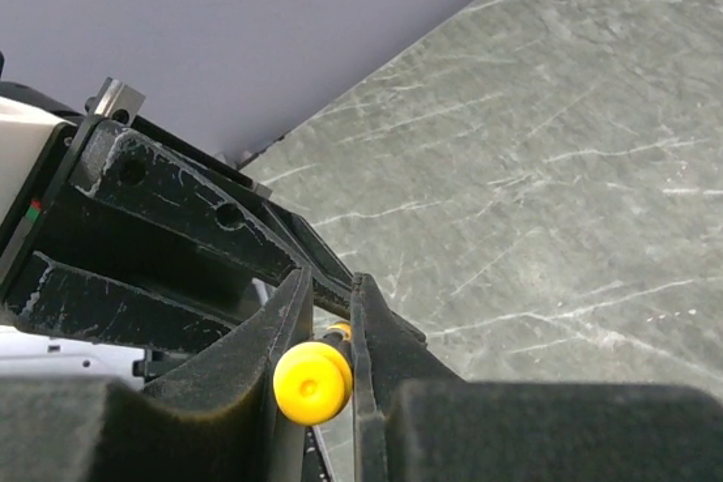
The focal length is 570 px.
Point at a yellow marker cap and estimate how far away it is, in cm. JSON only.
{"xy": [310, 371], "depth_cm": 8.3}
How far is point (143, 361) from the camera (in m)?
0.440
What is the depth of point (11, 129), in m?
0.151
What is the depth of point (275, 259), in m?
0.184
